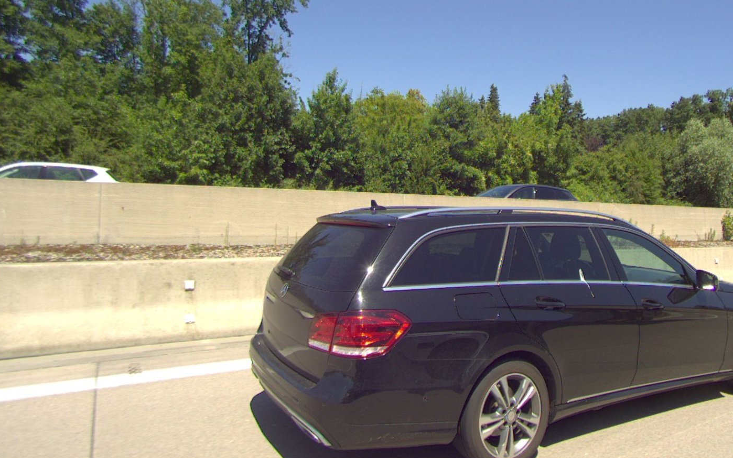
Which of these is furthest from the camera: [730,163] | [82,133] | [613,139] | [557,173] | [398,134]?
[613,139]

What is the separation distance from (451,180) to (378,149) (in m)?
6.22

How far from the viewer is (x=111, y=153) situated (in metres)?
27.7

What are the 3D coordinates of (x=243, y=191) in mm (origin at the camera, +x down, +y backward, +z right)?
(-599, -8575, -1982)

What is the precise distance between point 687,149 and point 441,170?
29.8 m

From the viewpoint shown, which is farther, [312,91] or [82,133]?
[312,91]

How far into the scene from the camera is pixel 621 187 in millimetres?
46556

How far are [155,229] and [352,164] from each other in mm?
25565

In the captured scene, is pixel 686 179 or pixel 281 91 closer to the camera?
pixel 281 91

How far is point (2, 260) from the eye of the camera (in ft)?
21.3

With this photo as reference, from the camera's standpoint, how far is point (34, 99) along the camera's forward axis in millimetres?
28083

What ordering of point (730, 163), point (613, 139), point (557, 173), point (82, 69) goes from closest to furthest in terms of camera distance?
point (82, 69) < point (557, 173) < point (730, 163) < point (613, 139)

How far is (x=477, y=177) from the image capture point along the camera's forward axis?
35.5 m

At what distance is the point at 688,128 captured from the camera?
50.3 m

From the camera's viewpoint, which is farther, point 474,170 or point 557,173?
point 557,173

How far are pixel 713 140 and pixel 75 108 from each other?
52102 millimetres

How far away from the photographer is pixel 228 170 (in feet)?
113

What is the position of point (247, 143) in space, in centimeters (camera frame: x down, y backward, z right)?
(-482, -3064, -688)

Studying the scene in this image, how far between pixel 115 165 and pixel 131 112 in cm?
556

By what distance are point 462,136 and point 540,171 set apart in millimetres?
12171

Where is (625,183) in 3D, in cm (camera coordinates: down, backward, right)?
(-386, -4428, 2315)

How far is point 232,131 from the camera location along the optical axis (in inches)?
1300

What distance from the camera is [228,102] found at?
31477 millimetres
